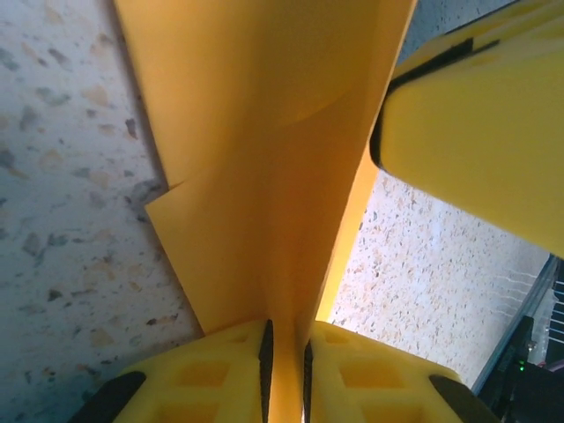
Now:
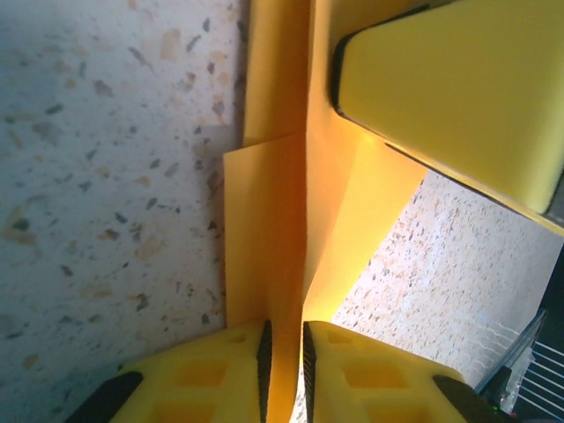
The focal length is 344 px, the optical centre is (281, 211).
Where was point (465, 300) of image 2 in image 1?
[456, 268]
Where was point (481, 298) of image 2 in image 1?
[476, 260]
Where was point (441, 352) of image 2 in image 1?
[442, 327]
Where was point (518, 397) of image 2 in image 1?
[550, 339]
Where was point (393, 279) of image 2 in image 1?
[351, 276]
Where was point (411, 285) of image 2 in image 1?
[378, 275]
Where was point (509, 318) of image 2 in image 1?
[519, 267]
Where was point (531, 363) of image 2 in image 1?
[556, 304]
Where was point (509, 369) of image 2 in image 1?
[531, 318]
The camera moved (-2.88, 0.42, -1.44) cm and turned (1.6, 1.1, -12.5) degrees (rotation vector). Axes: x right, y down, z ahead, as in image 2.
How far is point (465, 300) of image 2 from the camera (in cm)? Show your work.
Same point in image 1: (456, 268)
Lens distortion: small
Without the rotation = (456, 268) rotated by (-1.6, -1.1, 12.5) degrees = (432, 313)
Shift in x = 432 − 465 = -33 px
Pixels from centre = 432 − 281 = 151 px
Depth = (focal length × move right − pixels from centre × move ahead) ÷ shift = (344 × (-2.88) − 151 × (-1.44)) ÷ (-33) = (-990.72 − (-217.44)) ÷ (-33) = -773.28 ÷ (-33) = 23.4 cm
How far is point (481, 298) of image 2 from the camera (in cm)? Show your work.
Same point in image 1: (476, 260)
Lens distortion: small
Without the rotation = (476, 260) rotated by (-1.6, -1.1, 12.5) degrees = (452, 309)
Shift in x = 452 − 481 = -29 px
Pixels from centre = 452 − 281 = 171 px
Depth = (focal length × move right − pixels from centre × move ahead) ÷ shift = (344 × (-2.88) − 171 × (-1.44)) ÷ (-29) = (-990.72 − (-246.24)) ÷ (-29) = -744.48 ÷ (-29) = 25.7 cm
